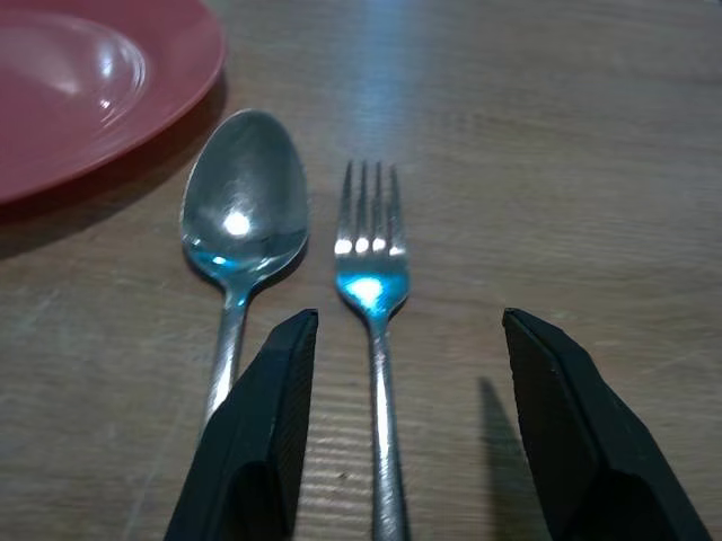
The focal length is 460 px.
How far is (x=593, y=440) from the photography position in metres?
0.07

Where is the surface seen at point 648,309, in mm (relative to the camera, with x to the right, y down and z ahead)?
(86, 12, 137)

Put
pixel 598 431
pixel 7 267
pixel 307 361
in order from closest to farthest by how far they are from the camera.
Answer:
pixel 598 431, pixel 307 361, pixel 7 267

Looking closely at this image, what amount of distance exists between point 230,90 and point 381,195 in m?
0.09

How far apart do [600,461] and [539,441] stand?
20mm

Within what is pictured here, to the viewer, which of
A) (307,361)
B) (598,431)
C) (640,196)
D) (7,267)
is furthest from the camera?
(640,196)

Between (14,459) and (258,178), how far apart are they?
0.298 feet

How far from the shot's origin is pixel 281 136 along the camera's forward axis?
14.9 cm

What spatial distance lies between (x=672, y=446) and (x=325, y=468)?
0.09m

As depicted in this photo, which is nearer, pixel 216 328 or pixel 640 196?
pixel 216 328

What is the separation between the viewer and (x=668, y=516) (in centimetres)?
6.1

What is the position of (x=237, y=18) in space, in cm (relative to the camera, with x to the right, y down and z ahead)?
(-6.1, -12.1, 21.9)

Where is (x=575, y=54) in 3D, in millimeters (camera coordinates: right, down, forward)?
(108, -108, 230)

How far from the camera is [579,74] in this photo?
21.9 cm

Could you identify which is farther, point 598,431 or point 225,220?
point 225,220

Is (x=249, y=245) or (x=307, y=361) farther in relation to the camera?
(x=249, y=245)

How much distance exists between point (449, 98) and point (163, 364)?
6.07 inches

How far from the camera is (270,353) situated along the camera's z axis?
8.3cm

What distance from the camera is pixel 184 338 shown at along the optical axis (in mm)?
119

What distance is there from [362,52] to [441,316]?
0.14 m

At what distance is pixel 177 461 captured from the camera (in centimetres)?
10.3

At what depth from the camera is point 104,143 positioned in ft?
0.46

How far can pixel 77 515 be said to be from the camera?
0.10 meters
